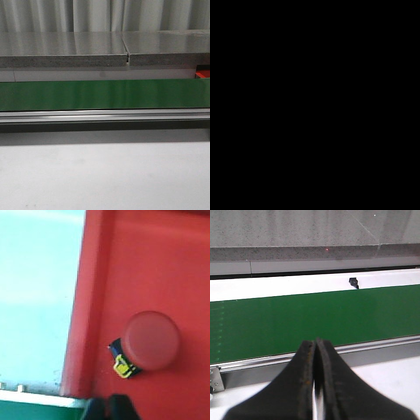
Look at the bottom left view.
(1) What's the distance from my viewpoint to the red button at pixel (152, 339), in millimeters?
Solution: Around 251 mm
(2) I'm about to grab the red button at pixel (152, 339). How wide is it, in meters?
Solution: Around 0.038 m
